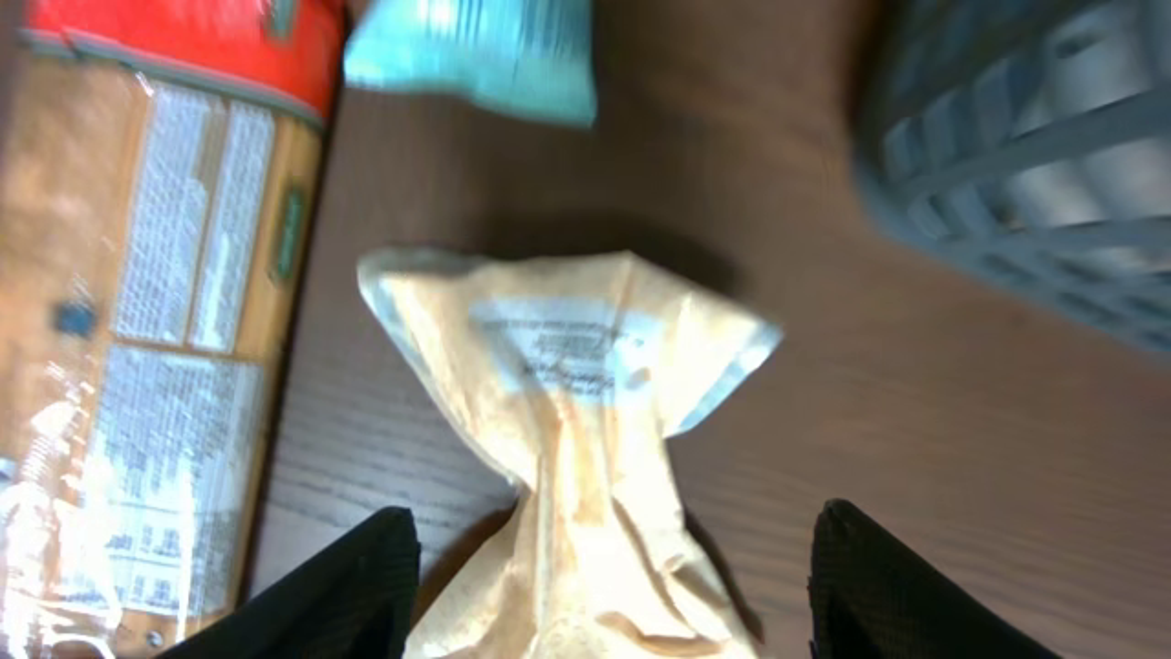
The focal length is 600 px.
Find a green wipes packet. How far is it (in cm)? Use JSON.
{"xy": [498, 52], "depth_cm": 19.9}
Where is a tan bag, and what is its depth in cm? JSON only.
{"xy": [579, 356], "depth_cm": 19.1}
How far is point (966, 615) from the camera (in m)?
0.060
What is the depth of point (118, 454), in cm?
17.6
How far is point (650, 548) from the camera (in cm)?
21.1
